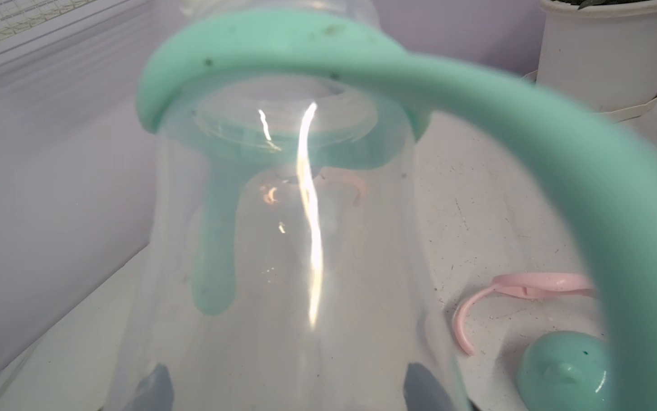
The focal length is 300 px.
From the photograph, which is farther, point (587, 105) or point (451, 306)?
point (587, 105)

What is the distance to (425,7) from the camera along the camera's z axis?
0.676 metres

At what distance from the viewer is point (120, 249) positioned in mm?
480

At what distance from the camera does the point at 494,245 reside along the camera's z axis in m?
0.364

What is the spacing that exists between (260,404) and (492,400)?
0.646 ft

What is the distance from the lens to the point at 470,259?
0.357 meters

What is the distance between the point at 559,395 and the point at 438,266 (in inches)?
5.73

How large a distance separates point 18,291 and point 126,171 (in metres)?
0.215

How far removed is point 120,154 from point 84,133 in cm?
5.5

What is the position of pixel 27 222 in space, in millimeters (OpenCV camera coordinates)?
(-415, 23, 372)

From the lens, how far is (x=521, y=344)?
0.289m

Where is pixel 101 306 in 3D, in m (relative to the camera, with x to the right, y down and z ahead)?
(-0.332, 0.138, 0.408)

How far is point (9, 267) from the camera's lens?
0.369 meters

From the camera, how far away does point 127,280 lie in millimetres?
435

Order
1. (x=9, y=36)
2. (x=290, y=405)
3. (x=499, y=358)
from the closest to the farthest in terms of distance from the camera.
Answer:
1. (x=290, y=405)
2. (x=499, y=358)
3. (x=9, y=36)

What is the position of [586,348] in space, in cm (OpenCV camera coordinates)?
(17.3, 9.1, 23.2)

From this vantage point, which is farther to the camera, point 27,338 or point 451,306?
point 27,338

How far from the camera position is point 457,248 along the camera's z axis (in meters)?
0.370

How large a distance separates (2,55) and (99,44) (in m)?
0.109

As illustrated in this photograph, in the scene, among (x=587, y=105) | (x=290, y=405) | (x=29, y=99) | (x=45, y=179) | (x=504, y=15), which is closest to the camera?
(x=290, y=405)

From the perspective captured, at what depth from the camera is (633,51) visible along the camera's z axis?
1.337ft

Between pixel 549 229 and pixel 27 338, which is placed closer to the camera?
pixel 549 229

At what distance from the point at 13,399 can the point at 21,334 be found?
0.340ft
